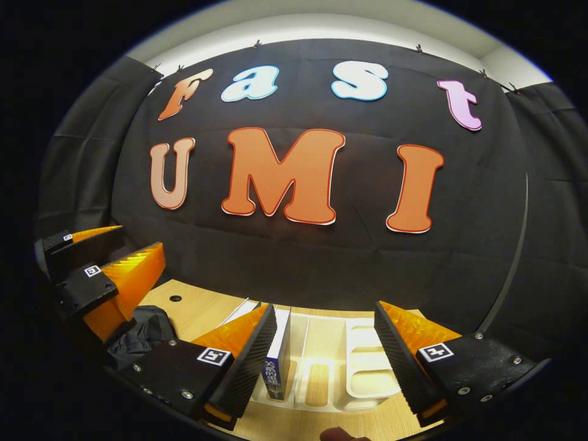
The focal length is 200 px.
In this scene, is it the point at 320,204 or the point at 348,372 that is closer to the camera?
the point at 348,372

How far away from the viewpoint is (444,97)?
40.2 centimetres

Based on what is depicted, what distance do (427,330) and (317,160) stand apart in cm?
50.0

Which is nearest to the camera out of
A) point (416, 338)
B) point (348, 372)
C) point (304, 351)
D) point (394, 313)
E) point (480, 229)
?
point (416, 338)

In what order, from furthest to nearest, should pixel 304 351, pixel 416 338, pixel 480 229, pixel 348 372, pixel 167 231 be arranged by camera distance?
pixel 167 231 > pixel 480 229 > pixel 304 351 > pixel 348 372 > pixel 416 338

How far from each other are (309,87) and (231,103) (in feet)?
0.88

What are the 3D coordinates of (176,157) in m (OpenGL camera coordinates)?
(-0.441, 0.261, -0.595)

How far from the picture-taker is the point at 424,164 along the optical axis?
1.511 ft

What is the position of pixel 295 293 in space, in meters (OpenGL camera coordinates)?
(0.000, -0.287, -0.636)

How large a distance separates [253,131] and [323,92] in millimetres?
257

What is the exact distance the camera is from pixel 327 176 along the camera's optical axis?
50.9 cm

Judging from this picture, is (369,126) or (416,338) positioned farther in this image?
(369,126)

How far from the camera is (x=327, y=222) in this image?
0.54 m

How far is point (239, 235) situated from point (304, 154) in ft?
1.12

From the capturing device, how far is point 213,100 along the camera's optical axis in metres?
0.55

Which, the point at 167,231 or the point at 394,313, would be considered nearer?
the point at 394,313

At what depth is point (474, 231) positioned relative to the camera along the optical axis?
1.529ft

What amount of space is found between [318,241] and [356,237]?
0.11m

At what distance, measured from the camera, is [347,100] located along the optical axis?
472 millimetres

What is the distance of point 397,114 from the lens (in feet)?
1.48

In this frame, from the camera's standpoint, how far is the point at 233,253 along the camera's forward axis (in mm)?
636

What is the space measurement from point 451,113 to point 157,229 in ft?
4.09

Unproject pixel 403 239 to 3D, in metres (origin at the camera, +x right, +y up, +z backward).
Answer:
(0.329, -0.065, -0.518)
